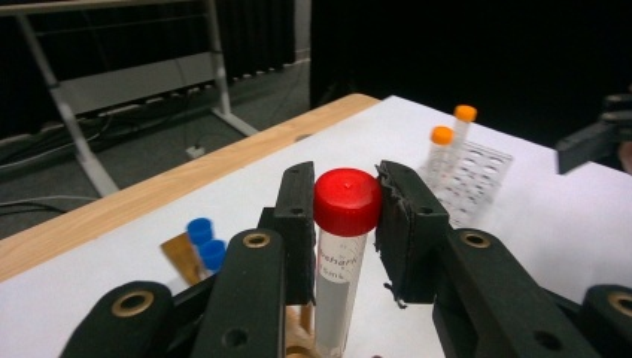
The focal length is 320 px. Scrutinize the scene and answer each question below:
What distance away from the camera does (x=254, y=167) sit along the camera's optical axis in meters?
0.478

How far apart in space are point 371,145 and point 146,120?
1.809 m

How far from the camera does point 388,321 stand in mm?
290

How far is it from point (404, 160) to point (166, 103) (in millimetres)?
2038

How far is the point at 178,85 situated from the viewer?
1.722 meters

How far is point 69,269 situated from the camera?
0.326 meters

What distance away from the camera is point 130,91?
5.182 feet

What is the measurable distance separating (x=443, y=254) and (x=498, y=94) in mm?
1075

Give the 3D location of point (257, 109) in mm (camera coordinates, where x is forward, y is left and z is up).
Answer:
(2096, 381, 452)

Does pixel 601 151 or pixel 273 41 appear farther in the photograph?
pixel 273 41

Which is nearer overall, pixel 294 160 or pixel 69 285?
pixel 69 285

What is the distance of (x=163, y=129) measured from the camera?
6.082ft

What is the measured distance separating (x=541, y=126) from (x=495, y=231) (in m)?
0.703

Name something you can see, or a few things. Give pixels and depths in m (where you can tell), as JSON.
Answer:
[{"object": "clear rack", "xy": [482, 170]}, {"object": "red-capped tube", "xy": [343, 246], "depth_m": 0.092}]

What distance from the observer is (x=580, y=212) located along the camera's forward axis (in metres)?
0.411

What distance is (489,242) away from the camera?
2.73 inches

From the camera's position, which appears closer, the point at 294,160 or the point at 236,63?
the point at 294,160

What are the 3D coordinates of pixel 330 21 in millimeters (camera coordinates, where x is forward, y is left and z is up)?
(1439, -63, 704)
